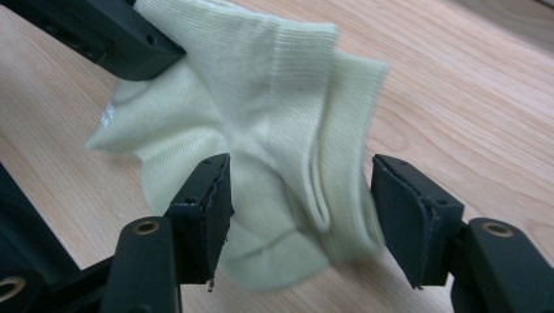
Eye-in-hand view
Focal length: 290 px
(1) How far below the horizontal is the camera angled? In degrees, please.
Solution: roughly 70°
